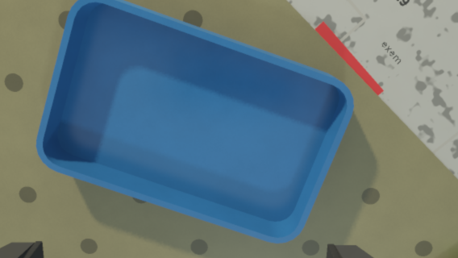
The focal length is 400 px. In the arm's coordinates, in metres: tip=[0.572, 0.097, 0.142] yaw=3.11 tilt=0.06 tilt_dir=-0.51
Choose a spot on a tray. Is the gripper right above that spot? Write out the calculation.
Tray: pixel (190, 119)
Where the gripper would land: (214, 141)
Error right in the image: about -0.013 m
Error up in the image: about 0.013 m
Image right, in the arm's axes = (cos(yaw), sin(yaw)) = (cos(3.11), sin(3.11)) = (-1.000, 0.032)
Image up, in the arm's axes = (-sin(yaw), cos(yaw)) = (-0.032, -1.000)
Move = error right * image right + error up * image up = -0.013 * (-1.000, 0.032) + 0.013 * (-0.032, -1.000) = (0.013, -0.013) m
Goal = tip + move = (0.572, 0.097) + (0.013, -0.013) = (0.585, 0.084) m
Distance to move = sqrt(0.013^2 + (-0.013)^2) = 0.018 m
Lined up (within 0.02 m)? 0.018 < 0.02, so yes
